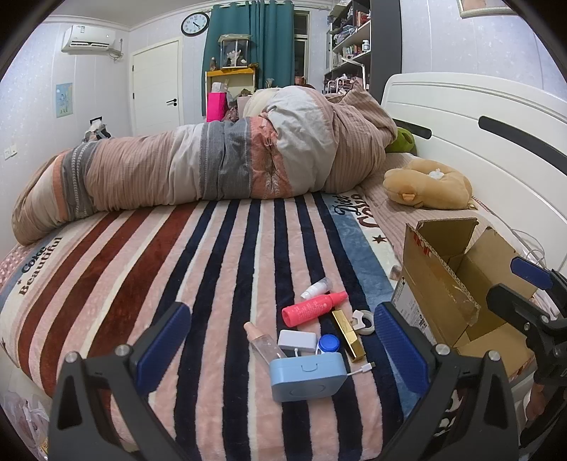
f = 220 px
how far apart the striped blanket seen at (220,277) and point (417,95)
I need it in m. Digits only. 1.253
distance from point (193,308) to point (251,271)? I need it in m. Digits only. 0.134
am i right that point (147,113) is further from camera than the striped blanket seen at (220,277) Yes.
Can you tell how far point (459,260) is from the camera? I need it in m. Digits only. 0.282
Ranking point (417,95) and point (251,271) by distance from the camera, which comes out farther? point (417,95)
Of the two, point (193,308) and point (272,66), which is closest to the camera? point (193,308)
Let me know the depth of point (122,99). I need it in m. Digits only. 2.026
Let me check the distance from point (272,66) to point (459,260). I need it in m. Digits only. 2.962
